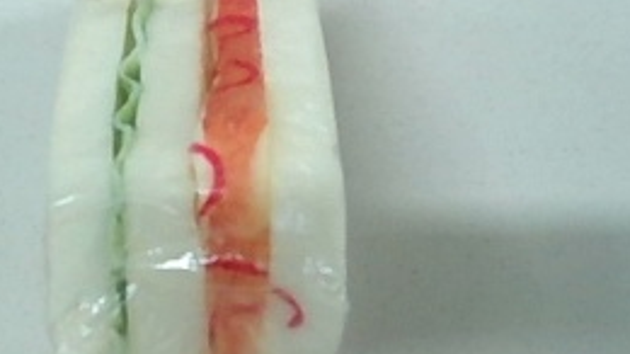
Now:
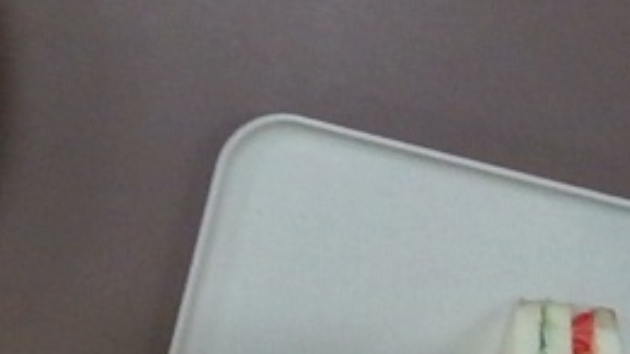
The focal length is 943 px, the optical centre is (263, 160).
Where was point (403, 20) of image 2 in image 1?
out of view
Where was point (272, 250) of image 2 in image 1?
out of view
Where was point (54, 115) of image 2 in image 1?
out of view
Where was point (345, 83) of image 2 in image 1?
out of view
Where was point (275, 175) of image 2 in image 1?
out of view
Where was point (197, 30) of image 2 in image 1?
out of view
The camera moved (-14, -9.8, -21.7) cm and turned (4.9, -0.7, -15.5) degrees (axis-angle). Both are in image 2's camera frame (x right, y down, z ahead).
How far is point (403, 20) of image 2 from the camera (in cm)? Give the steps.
In image 1: out of view, so can't triangulate
Depth by eye ≈ 46.4 cm
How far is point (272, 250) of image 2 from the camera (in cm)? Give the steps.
In image 1: out of view, so can't triangulate
Depth by eye ≈ 46.9 cm
